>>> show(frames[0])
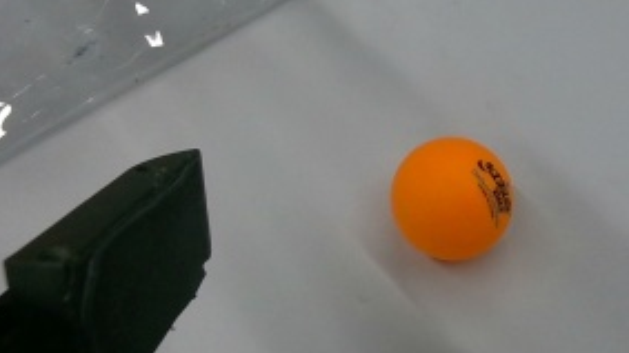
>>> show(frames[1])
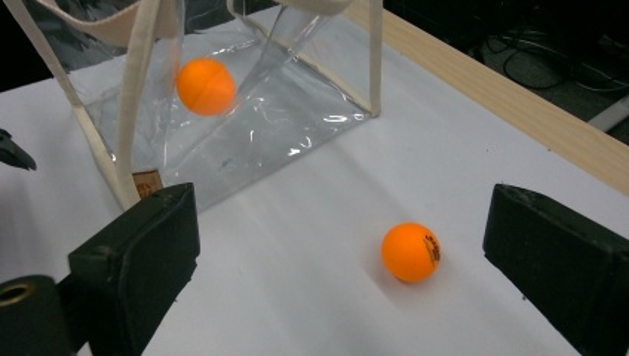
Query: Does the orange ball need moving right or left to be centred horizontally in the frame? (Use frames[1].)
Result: right
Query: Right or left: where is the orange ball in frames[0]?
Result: right
